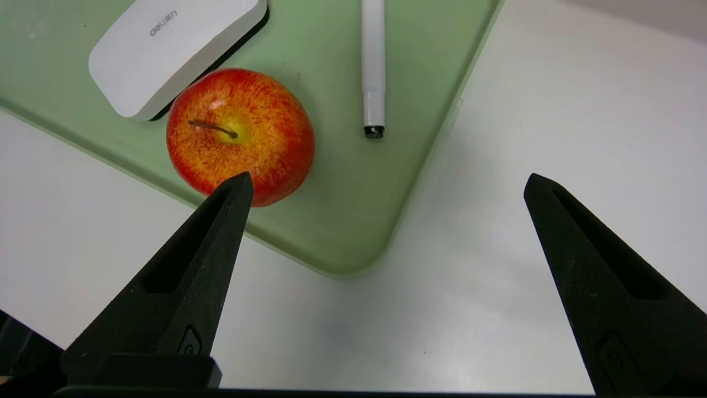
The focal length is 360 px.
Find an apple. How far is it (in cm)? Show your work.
Location: (239, 126)
Edge pixels: (169, 118), (314, 153)
Apparent size = sqrt((314 - 169)^2 + (153 - 118)^2) = 149 px
Actual size ≈ 7.8 cm
Depth = focal length * actual size / apparent size = 360 * 7.8 / 149 = 18.8 cm
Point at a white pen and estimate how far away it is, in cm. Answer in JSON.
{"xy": [374, 109], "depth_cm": 22.7}
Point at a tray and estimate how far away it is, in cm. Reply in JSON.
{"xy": [330, 225], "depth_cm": 24.1}
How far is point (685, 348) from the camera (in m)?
0.06
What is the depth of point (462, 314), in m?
0.23
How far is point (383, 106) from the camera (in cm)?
23.1
